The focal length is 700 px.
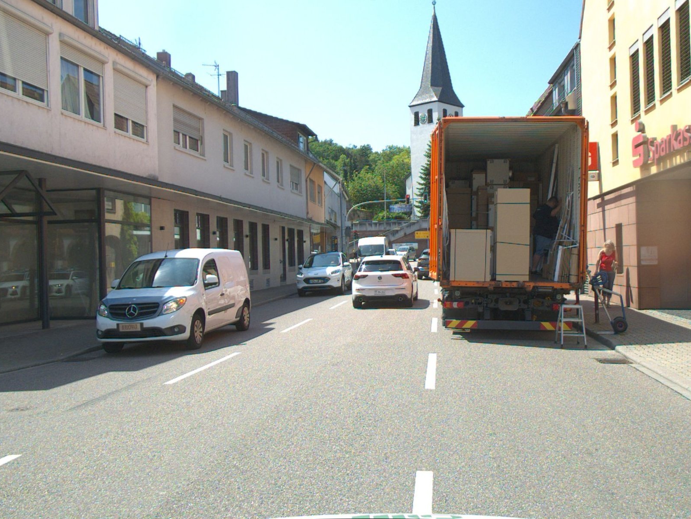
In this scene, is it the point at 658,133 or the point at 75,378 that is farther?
the point at 658,133

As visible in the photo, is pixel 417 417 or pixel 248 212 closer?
pixel 417 417

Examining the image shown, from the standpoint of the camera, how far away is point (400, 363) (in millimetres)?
9838

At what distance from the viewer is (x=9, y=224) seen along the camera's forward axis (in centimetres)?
1769

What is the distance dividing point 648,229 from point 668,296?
1.65 metres

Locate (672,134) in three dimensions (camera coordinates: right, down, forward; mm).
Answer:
(6644, -2423, 13936)

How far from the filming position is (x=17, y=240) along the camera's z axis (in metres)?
18.1

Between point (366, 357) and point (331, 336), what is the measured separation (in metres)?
2.83

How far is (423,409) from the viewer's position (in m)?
6.93

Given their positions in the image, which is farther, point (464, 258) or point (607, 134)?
point (607, 134)

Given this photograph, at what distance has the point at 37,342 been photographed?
13.9m

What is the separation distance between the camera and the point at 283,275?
3547 cm

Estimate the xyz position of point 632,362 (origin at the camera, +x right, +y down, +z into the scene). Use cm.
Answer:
(428, 147, 1028)

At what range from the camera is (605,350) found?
37.5 feet

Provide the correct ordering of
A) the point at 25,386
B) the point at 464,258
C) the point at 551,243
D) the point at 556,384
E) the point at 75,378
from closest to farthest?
the point at 556,384 < the point at 25,386 < the point at 75,378 < the point at 464,258 < the point at 551,243

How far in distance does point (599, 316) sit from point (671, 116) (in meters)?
4.24

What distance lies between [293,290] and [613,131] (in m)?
15.8

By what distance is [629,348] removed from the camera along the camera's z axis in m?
11.1

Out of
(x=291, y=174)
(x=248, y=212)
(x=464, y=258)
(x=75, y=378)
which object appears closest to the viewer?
(x=75, y=378)

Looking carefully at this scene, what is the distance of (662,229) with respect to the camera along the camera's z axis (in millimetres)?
16946

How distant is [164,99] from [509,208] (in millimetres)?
13336

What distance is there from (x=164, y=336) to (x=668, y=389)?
8.16 m

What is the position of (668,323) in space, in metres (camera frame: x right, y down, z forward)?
(6.44, 1.22, 13.70)
